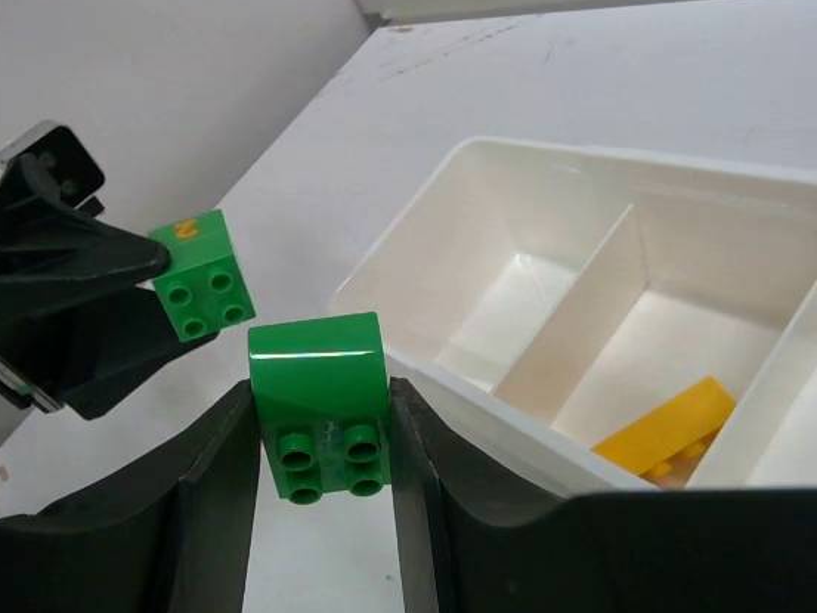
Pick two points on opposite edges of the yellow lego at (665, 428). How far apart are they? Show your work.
Real size ~ 1.9 cm
Opposite edges: (654, 409), (679, 451)
Size in the image = sqrt((679 - 654)**2 + (451 - 409)**2) = 49 px
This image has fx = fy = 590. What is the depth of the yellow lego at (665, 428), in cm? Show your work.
Depth = focal length * real size / size in the image = 590 * 1.9 / 49 = 22.9 cm
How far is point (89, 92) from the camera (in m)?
0.633
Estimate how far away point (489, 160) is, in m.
0.342
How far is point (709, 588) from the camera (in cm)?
3.1
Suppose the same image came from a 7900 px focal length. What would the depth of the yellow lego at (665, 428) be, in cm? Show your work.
Depth = focal length * real size / size in the image = 7900 * 1.9 / 49 = 306.3 cm
